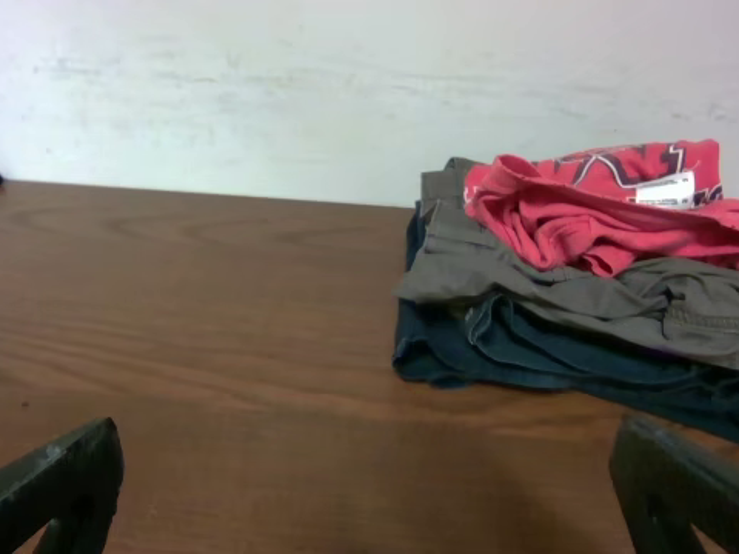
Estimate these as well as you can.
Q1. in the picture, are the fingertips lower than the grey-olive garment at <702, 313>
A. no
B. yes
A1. B

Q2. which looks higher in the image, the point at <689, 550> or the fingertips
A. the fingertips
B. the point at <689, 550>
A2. A

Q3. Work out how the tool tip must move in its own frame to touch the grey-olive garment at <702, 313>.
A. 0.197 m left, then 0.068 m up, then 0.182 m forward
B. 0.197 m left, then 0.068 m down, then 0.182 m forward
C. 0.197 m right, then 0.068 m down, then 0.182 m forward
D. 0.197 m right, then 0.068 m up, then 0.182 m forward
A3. C

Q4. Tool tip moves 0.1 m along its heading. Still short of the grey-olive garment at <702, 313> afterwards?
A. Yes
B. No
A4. A

